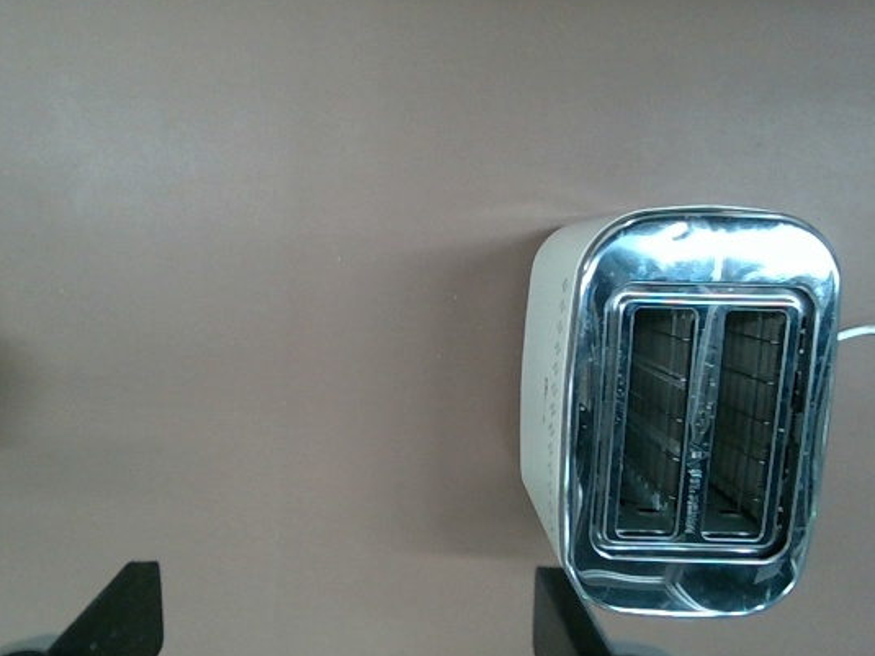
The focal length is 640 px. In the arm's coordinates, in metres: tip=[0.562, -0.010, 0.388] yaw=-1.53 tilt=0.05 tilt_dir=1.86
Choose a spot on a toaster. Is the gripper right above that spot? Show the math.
Toaster: pixel (702, 414)
Spot straight below the gripper: (398, 361)
Offset right in the image ≈ 0.186 m
Offset up in the image ≈ -0.008 m
Image right, in the arm's axes = (cos(yaw), sin(yaw)) = (cos(-1.53), sin(-1.53)) = (0.041, -0.999)
Image up, in the arm's axes = (-sin(yaw), cos(yaw)) = (0.999, 0.041)
Move = offset right · image right + offset up · image up = 0.186 · (0.041, -0.999) + (-0.008) · (0.999, 0.041) = (0.000, -0.186) m
New position = tip + move = (0.562, -0.010) + (0.000, -0.186) = (0.562, -0.196) m
Distance to move = √(0.000² + (-0.186)²) = 0.186 m
Lined up (within 0.02 m)? 0.186 ≥ 0.02, so no
